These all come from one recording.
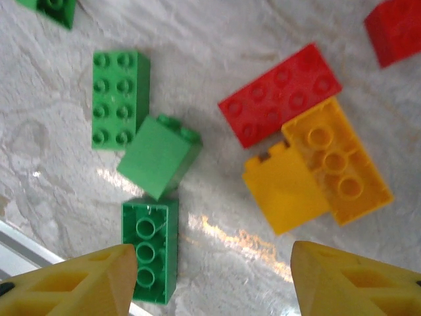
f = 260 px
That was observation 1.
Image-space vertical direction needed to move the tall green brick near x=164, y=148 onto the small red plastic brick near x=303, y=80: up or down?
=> Up
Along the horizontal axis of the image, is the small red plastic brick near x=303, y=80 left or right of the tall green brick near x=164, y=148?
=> Right
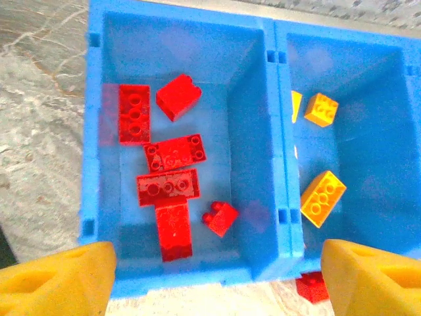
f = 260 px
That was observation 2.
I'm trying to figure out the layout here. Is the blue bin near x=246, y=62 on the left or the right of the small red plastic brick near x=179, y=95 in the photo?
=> Right
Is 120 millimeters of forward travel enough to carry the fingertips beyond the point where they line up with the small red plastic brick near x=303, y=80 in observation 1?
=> Yes
